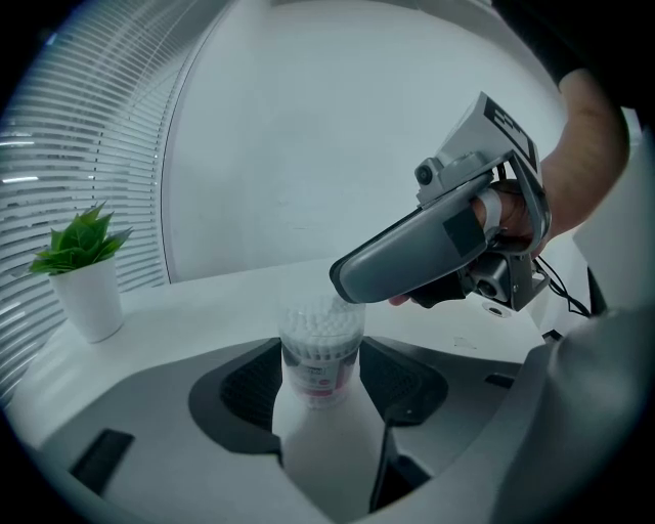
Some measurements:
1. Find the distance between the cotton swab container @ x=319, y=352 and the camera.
Looks like 2.9 in.
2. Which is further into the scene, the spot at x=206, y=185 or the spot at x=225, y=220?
The more distant is the spot at x=225, y=220.
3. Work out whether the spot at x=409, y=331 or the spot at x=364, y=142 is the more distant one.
The spot at x=364, y=142 is deeper.
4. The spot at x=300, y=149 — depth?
It's about 22.4 in away.
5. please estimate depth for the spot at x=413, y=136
Estimated at 20.8 in.
